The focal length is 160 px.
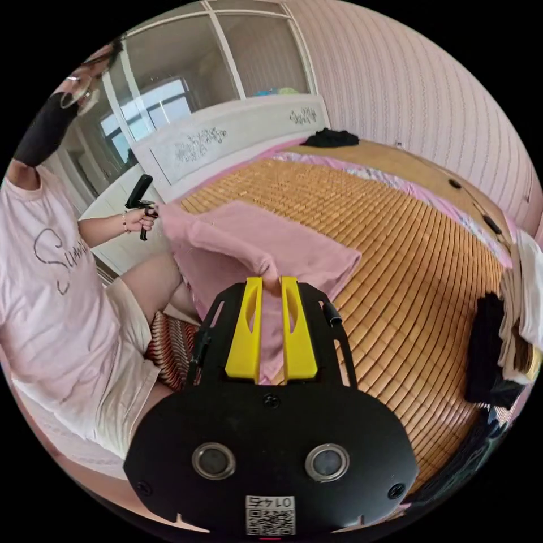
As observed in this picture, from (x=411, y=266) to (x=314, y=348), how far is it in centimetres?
46.7

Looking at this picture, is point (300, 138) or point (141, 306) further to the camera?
point (300, 138)

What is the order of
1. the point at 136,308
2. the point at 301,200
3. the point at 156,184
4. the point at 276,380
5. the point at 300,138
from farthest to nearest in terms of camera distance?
the point at 300,138
the point at 156,184
the point at 301,200
the point at 136,308
the point at 276,380

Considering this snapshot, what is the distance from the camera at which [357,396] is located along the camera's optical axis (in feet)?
0.142

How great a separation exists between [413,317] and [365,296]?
0.427 feet

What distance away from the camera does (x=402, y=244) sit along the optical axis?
0.393m

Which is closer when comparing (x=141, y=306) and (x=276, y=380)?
(x=276, y=380)

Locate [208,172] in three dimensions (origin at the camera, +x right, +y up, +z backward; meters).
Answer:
(-0.533, 0.865, -1.094)

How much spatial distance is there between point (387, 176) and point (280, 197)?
0.653 meters

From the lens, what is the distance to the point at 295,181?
0.738m

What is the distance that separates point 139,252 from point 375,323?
6.101ft

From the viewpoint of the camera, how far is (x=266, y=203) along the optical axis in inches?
25.81

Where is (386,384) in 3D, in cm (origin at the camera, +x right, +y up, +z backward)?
(22.3, -20.9, -22.1)

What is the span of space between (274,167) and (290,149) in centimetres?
52.3

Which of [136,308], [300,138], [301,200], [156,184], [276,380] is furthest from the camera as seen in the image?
[300,138]

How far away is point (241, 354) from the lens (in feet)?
0.214

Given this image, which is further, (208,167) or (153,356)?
(208,167)

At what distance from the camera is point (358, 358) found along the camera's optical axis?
267mm

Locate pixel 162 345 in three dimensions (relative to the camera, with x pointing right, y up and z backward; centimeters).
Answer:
(-34.2, -21.1, -39.3)

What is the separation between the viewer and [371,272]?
37.2 centimetres

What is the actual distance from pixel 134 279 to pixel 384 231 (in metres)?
0.878

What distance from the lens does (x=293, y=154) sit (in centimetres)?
107.8

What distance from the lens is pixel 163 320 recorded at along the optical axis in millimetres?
459
